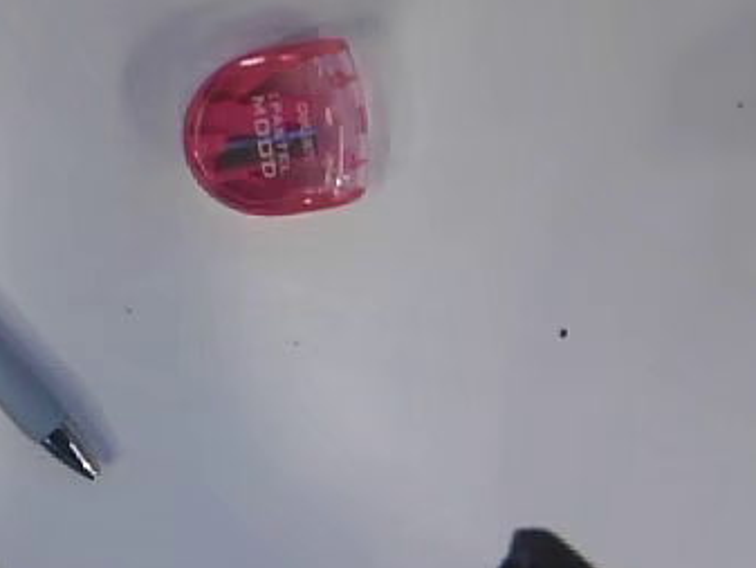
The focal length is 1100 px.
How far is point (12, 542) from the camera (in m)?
0.281
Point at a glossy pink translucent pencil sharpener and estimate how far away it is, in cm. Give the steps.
Pixel: (274, 135)
Edge pixels: (184, 143), (366, 117)
Size in the image = √((366 − 184)² + (143 − 117)²) = 184 px
Physical size ≈ 4.1 cm
Depth = focal length × physical size ÷ size in the image = 1100 × 4.1 ÷ 184 = 24.5 cm
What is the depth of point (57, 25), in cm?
25.2
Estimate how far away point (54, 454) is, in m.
0.268
